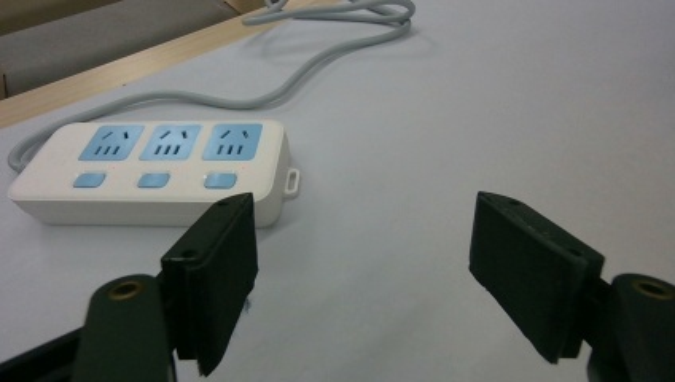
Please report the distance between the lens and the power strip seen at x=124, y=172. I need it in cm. 21.3 cm, roughly.
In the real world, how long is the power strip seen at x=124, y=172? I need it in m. Maybe 0.175 m.
